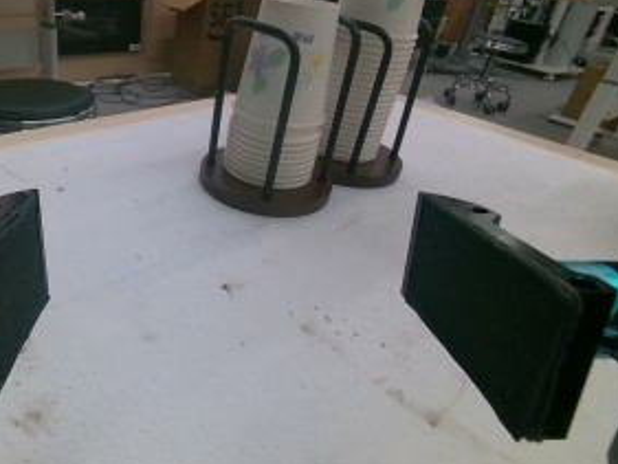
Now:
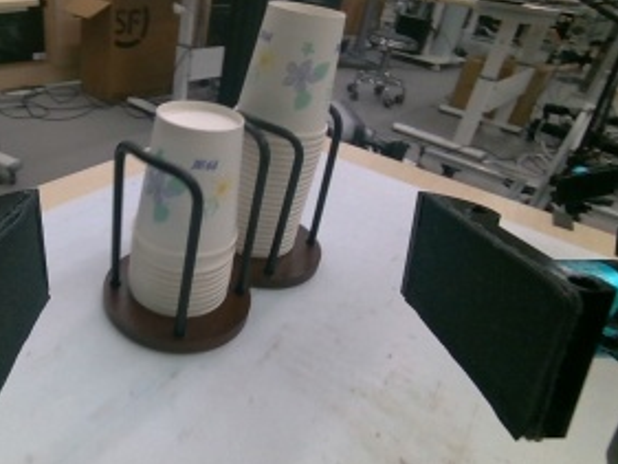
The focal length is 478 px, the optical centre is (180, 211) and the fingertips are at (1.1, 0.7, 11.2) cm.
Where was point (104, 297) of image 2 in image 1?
[200, 172]
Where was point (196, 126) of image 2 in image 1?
[298, 3]
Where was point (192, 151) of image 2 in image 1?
[292, 23]
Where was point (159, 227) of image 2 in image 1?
[256, 98]
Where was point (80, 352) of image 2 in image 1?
[178, 204]
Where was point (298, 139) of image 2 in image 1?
[388, 38]
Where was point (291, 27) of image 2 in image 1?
out of view
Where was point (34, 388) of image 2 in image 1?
[140, 219]
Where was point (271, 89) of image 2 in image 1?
out of view
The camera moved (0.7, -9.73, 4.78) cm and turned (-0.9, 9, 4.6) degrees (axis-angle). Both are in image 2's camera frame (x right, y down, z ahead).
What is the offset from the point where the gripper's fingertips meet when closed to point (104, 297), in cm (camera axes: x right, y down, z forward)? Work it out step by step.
In image 1: (200, 172)
Lens distortion: small
Without the rotation = (200, 172) rotated by (0.9, -9, -4.6) degrees = (121, 166)
Parallax in y = 166 - 297 = -131 px
Pixels from centre = 166 - 211 = -45 px
Depth = (focal length * move down - pixels from centre * move ahead) / parallax = (478 * (-9.73) - (-45) * 4.78) / (-131) = (-4650.94 - (-215.1)) / (-131) = -4435.84 / (-131) = 33.9 cm
Right of the camera = (x - centre x) * depth / focal length = (104 - 180) * 33.9 / 478 = -5.4 cm
Down from the camera = (y - centre y) * depth / focal length = (297 - 211) * 33.9 / 478 = 6.1 cm
From the fingertips = (right, down, depth) - fingertips = (-5.4, 6.1, 33.9) - (1.1, 0.7, 11.2) = (-6.5, 5.4, 22.7) cm
Would the fingertips close on that exact spot? no
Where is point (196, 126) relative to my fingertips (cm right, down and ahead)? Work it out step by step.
In image 1: (298, 3)
Lens distortion: small
Without the rotation = (298, 3) rotated by (0.9, -9, -4.6) degrees = (204, -7)
Parallax in y = -7 - 126 = -133 px
Pixels from centre = -7 - 211 = -218 px
Depth = (focal length * move down - pixels from centre * move ahead) / parallax = (478 * (-9.73) - (-218) * 4.78) / (-133) = (-4650.94 - (-1042.04)) / (-133) = -3608.9 / (-133) = 27.1 cm
Right of the camera = (x - centre x) * depth / focal length = (196 - 180) * 27.1 / 478 = 0.9 cm
Down from the camera = (y - centre y) * depth / focal length = (126 - 211) * 27.1 / 478 = -4.8 cm
From the fingertips = (right, down, depth) - fingertips = (0.9, -4.8, 27.1) - (1.1, 0.7, 11.2) = (-0.2, -5.5, 15.9) cm
Would the fingertips close on that exact spot? no
